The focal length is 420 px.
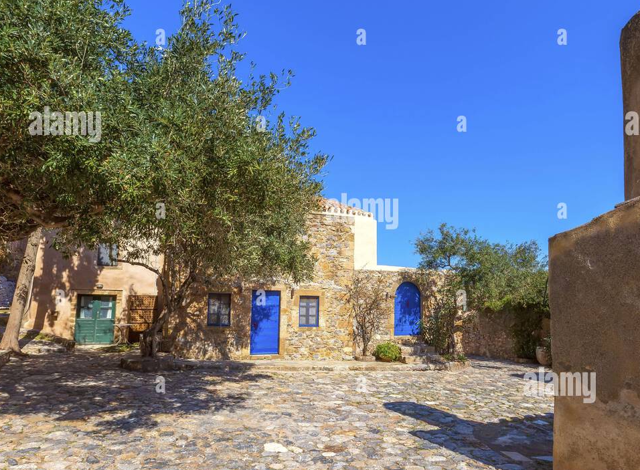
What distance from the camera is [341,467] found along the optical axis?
17.9 feet

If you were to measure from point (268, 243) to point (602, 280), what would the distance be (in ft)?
31.6

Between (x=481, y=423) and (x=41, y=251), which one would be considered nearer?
(x=481, y=423)

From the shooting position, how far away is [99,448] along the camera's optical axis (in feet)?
20.3

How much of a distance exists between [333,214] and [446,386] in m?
8.45

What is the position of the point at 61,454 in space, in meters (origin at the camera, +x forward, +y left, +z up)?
(5.89, 3.37, -2.90)

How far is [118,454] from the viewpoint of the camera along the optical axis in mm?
5909

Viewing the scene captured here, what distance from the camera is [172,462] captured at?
565 centimetres

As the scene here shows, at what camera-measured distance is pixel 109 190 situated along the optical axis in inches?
227

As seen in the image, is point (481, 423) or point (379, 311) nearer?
point (481, 423)

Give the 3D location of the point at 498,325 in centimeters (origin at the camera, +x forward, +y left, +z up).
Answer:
(1988, -875, -444)

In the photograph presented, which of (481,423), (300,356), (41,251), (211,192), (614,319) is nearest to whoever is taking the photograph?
(614,319)

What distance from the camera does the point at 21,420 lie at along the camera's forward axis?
7606mm

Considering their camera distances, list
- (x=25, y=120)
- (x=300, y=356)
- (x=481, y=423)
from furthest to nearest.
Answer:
(x=300, y=356) > (x=481, y=423) > (x=25, y=120)

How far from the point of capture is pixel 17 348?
1587 centimetres

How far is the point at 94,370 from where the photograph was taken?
43.2ft

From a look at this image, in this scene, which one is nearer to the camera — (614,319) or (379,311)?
(614,319)

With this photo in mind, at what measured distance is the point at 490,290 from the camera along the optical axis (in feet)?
60.6

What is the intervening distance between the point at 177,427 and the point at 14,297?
12434mm

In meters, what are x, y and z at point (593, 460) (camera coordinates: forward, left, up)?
(4.35, -3.02, -2.49)

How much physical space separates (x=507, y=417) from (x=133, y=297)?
65.3 ft

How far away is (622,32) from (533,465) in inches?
230

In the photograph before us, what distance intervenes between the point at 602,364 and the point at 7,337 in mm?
18178
